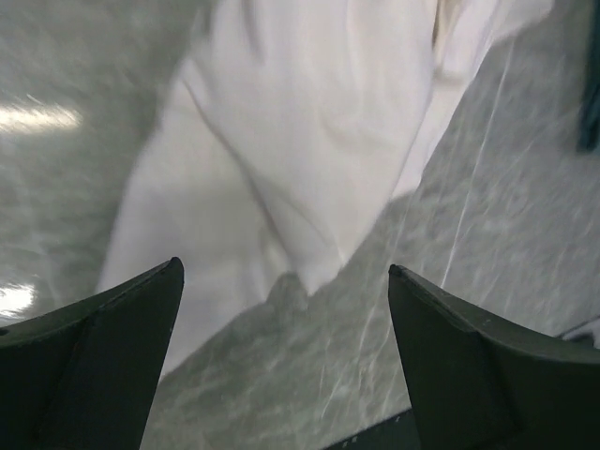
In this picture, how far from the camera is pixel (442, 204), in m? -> Pixel (442, 204) sits about 0.351m away.
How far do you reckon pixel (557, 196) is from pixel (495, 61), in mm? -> I get 203mm.
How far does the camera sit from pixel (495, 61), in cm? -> The depth is 36.3cm.
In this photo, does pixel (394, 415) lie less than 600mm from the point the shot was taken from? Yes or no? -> Yes
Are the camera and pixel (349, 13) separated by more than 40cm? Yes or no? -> No
